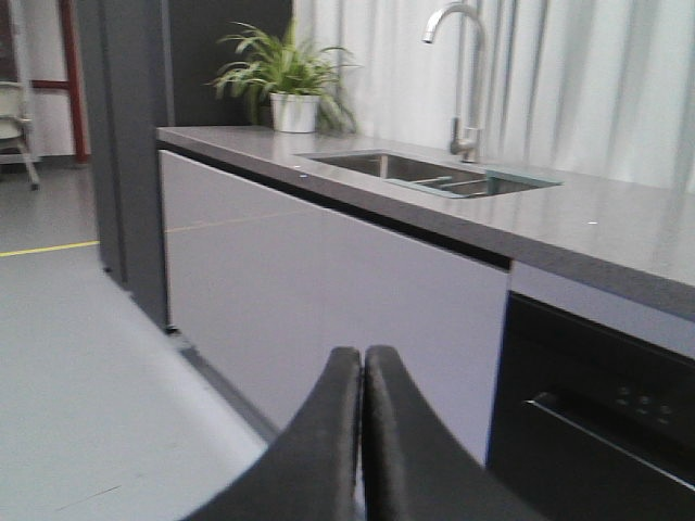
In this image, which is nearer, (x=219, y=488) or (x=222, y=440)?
(x=219, y=488)

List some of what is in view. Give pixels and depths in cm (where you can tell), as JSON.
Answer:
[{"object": "tall tap", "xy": [475, 67]}, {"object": "potted plant", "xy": [289, 75], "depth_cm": 186.9}]

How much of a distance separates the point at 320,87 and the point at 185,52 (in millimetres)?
506

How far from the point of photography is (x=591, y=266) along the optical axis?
0.717m

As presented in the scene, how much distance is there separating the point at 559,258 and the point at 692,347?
18.7 cm

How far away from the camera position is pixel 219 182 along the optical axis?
5.057 feet

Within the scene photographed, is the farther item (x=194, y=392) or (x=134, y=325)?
(x=134, y=325)

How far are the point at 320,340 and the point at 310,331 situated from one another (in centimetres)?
4.3

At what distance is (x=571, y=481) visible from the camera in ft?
2.525

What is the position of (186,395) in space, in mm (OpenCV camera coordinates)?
(-491, 531, 1779)

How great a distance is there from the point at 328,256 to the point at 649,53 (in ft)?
2.815

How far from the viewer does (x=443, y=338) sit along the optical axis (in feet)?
3.113

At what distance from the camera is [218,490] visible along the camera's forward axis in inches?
54.61

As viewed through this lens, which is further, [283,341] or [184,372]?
[184,372]

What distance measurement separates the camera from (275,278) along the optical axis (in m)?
1.383

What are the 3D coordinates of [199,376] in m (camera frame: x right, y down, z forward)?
(-0.477, 0.496, 1.891)

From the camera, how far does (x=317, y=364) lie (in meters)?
1.294

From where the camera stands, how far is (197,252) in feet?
5.784
